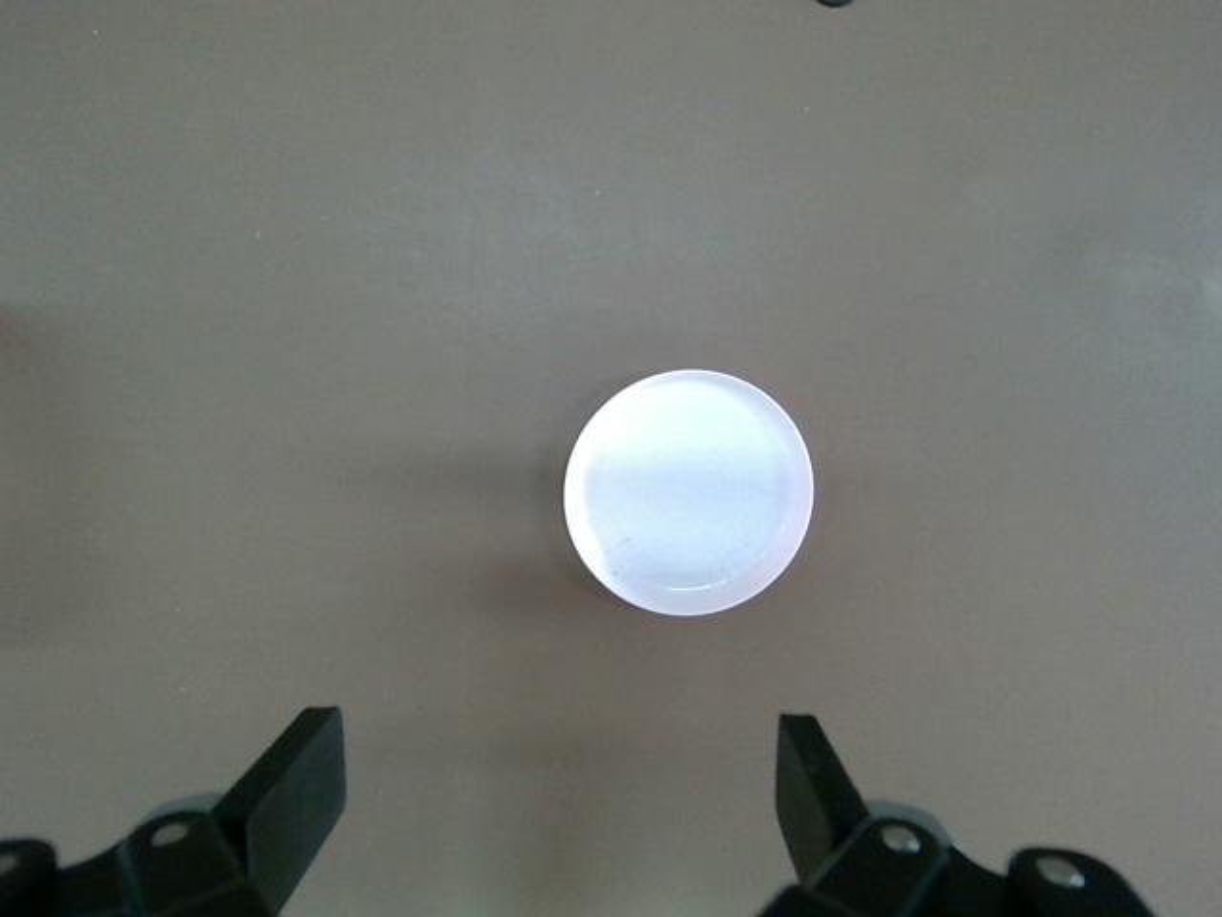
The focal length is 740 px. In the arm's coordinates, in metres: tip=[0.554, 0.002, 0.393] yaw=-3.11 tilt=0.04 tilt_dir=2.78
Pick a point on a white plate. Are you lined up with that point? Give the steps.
White plate: at (688, 490)
Where the gripper would land: (574, 474)
Error right in the picture ~ 0.087 m
Error up in the picture ~ -0.016 m
Picture right, in the arm's axes = (cos(yaw), sin(yaw)) = (cos(-3.11), sin(-3.11)) = (-1.000, -0.032)
Picture up, in the arm's axes = (-sin(yaw), cos(yaw)) = (0.032, -1.000)
Move = error right * picture right + error up * picture up = 0.087 * (-1.000, -0.032) + (-0.016) * (0.032, -1.000) = (-0.088, 0.013) m
Goal = tip + move = (0.554, 0.002) + (-0.088, 0.013) = (0.466, 0.015) m
Length of the move = sqrt((-0.088)**2 + 0.013**2) = 0.089 m
Lined up (within 0.02 m)? 0.089 >= 0.02, so no
